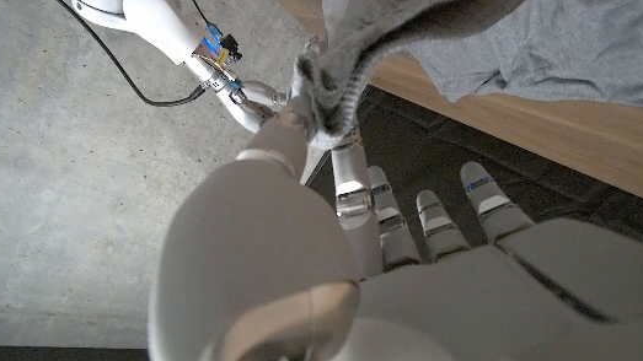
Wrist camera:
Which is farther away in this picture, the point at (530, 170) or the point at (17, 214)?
The point at (17, 214).
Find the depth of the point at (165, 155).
1008 mm.
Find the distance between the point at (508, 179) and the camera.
587 mm.
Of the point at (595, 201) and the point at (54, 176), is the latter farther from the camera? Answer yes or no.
Yes.
